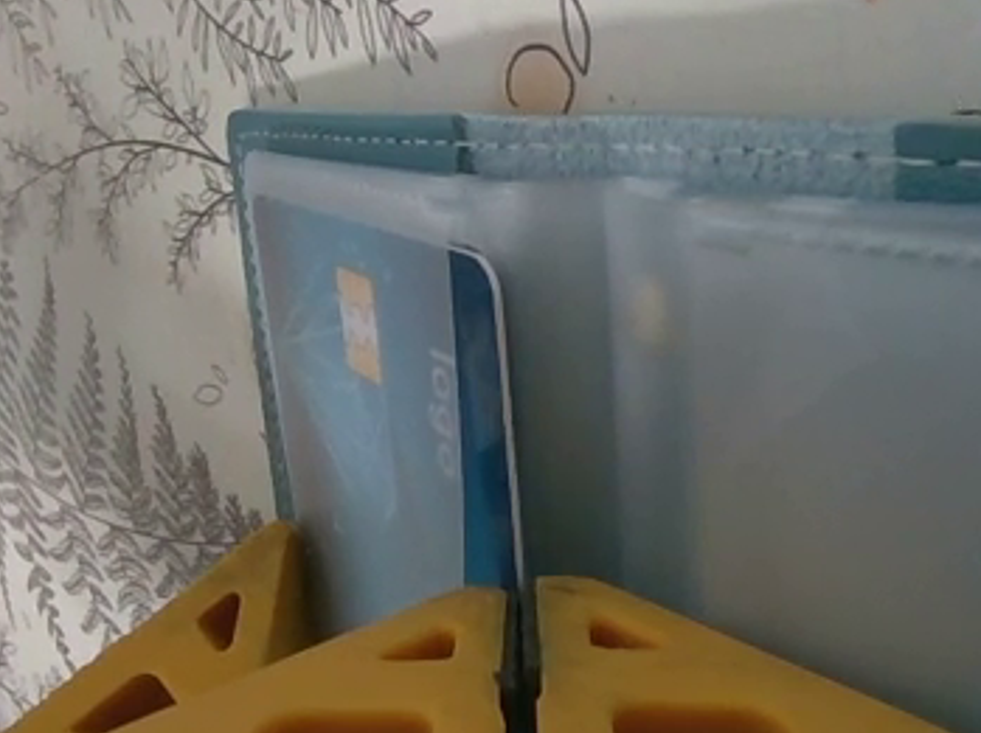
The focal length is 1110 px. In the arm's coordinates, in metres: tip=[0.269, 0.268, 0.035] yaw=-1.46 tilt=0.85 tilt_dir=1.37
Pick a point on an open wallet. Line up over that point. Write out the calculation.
Open wallet: pixel (794, 164)
Going straight down, the gripper lands at: (619, 587)
Offset right in the picture ≈ 0.013 m
Offset up in the picture ≈ 0.040 m
Picture right, in the arm's axes = (cos(yaw), sin(yaw)) = (cos(-1.46), sin(-1.46)) = (0.111, -0.994)
Picture up, in the arm's axes = (-sin(yaw), cos(yaw)) = (0.994, 0.111)
Move = offset right * picture right + offset up * picture up = 0.013 * (0.111, -0.994) + 0.040 * (0.994, 0.111) = (0.041, -0.008) m
Target = tip + move = (0.269, 0.268) + (0.041, -0.008) = (0.310, 0.260) m
Length of the move = sqrt(0.041^2 + (-0.008)^2) = 0.042 m
Lined up before the move (within 0.02 m)? 0.042 >= 0.02, so no
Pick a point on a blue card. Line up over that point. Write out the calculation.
Blue card: pixel (414, 408)
Going straight down, the gripper lands at: (619, 587)
Offset right in the picture ≈ -0.025 m
Offset up in the picture ≈ 0.012 m
Picture right, in the arm's axes = (cos(yaw), sin(yaw)) = (cos(-1.46), sin(-1.46)) = (0.111, -0.994)
Picture up, in the arm's axes = (-sin(yaw), cos(yaw)) = (0.994, 0.111)
Move = offset right * picture right + offset up * picture up = -0.025 * (0.111, -0.994) + 0.012 * (0.994, 0.111) = (0.009, 0.026) m
Target = tip + move = (0.269, 0.268) + (0.009, 0.026) = (0.278, 0.294) m
Length of the move = sqrt(0.009^2 + 0.026^2) = 0.028 m
Lined up before the move (within 0.02 m)? 0.028 >= 0.02, so no
